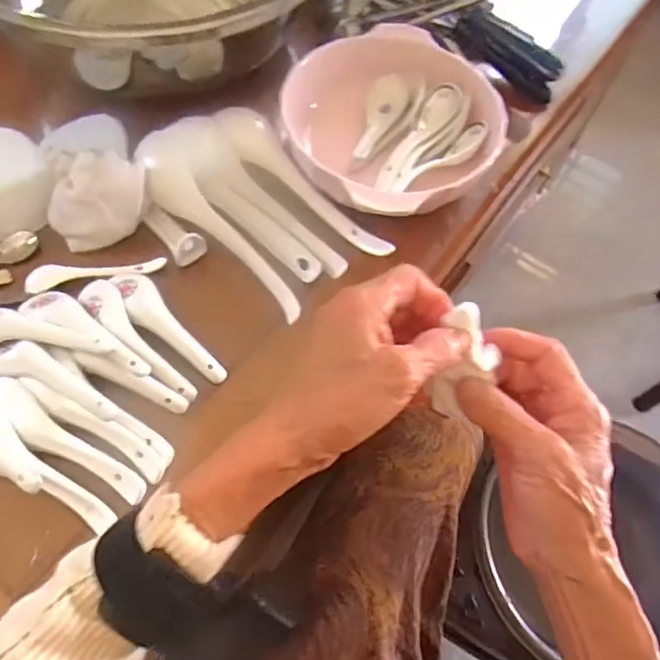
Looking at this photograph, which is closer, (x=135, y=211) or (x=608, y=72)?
(x=135, y=211)

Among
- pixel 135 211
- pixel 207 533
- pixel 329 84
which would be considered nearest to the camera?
pixel 207 533

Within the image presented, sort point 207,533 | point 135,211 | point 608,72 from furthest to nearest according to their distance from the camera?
point 608,72, point 135,211, point 207,533

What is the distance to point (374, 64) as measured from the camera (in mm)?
557

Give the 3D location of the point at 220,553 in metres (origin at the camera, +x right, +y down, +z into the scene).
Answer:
(-0.048, 0.099, 0.255)

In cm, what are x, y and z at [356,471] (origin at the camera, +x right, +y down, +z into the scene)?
(2.1, 11.0, 44.7)

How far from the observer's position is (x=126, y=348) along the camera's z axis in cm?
40.2

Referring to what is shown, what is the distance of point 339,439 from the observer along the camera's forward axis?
0.26 m

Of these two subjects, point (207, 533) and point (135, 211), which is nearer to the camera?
point (207, 533)

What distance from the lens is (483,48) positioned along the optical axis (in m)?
0.61

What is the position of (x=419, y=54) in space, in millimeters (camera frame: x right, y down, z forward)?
(85, -263, 550)

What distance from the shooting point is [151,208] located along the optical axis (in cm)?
48.5

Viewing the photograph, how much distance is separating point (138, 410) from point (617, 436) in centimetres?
50.3

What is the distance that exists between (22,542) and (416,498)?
26.8 centimetres

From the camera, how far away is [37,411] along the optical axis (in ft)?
1.25

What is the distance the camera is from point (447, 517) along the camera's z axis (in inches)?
17.83

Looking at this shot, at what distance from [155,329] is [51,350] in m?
0.07

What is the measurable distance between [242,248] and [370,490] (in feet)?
0.71

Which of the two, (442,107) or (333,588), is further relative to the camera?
(442,107)

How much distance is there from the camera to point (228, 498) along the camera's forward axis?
0.824ft

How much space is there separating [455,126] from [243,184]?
0.21 m

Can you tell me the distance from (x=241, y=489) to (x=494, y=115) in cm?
41.7

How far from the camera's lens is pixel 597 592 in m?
0.27
